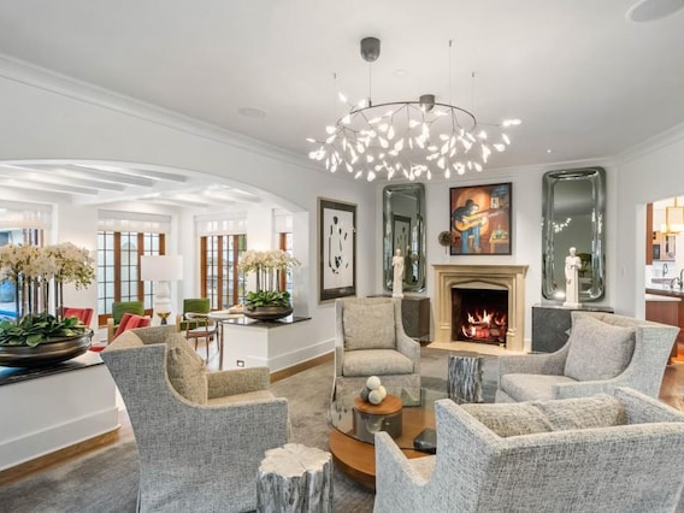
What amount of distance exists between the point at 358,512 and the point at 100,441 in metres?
2.14

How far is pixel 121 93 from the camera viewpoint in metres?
3.38

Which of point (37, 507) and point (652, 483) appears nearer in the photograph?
point (652, 483)

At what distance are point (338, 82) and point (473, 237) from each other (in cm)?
410

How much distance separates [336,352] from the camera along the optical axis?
13.0 feet

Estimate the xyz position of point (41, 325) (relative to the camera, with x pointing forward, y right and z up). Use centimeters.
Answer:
(314, -221, -51)

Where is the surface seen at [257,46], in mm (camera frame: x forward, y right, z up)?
(2595, -521, 1297)

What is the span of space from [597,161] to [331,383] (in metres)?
4.57

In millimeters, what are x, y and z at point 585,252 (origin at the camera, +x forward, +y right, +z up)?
(5675, 3374, 58)

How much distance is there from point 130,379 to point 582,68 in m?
3.39

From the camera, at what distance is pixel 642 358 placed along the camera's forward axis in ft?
8.93

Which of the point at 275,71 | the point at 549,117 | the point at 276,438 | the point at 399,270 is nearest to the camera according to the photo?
the point at 276,438

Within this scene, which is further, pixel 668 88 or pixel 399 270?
pixel 399 270

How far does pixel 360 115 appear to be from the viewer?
3801mm

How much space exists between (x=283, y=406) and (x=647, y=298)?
579cm

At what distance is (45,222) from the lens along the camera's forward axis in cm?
711

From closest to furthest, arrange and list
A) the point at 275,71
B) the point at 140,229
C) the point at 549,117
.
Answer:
1. the point at 275,71
2. the point at 549,117
3. the point at 140,229

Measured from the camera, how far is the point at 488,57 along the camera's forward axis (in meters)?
2.69

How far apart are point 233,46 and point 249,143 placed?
7.08ft

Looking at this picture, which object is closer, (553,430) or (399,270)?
(553,430)

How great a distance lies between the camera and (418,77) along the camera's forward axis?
9.88 feet

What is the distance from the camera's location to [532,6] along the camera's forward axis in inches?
83.7

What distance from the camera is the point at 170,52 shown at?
2.69 meters
